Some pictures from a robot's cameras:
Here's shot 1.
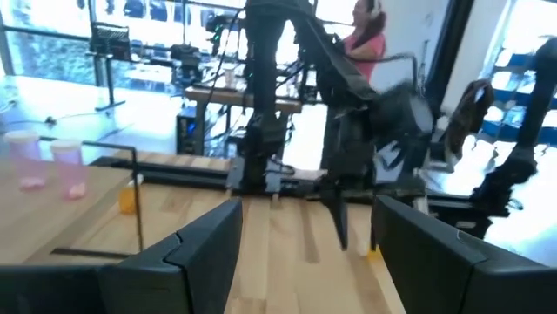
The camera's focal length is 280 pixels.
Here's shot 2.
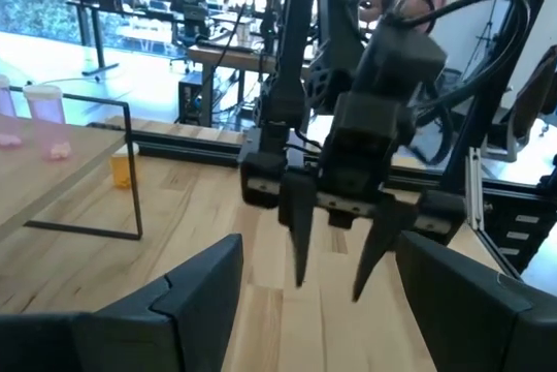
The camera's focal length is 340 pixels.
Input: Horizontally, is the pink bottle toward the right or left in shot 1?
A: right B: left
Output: B
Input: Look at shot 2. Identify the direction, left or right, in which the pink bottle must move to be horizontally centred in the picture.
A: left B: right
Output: B
